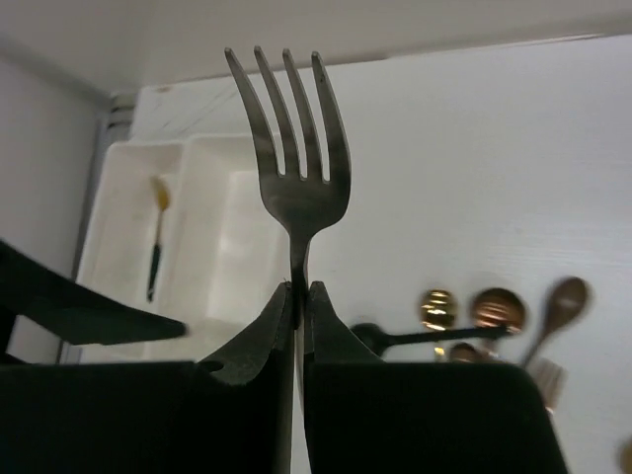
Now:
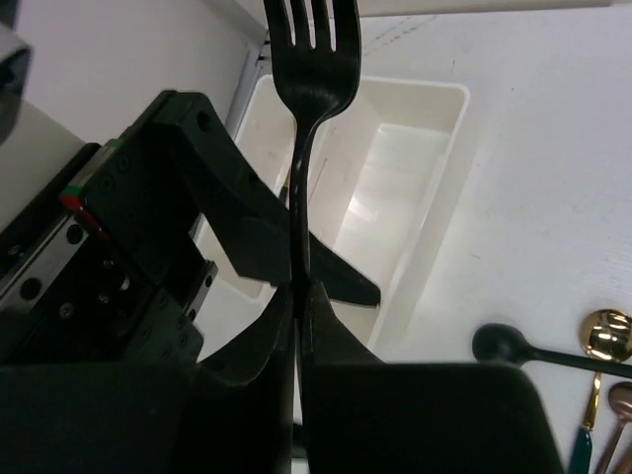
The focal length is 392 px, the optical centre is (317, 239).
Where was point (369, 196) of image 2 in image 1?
[237, 234]
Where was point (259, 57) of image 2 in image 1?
[109, 125]
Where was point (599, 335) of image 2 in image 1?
[430, 311]
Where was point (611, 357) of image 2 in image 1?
[444, 327]
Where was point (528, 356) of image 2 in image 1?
[387, 344]
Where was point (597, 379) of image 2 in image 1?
[438, 347]
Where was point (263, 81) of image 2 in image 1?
[113, 148]
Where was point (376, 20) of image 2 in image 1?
[213, 81]
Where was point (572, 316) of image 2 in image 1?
[411, 301]
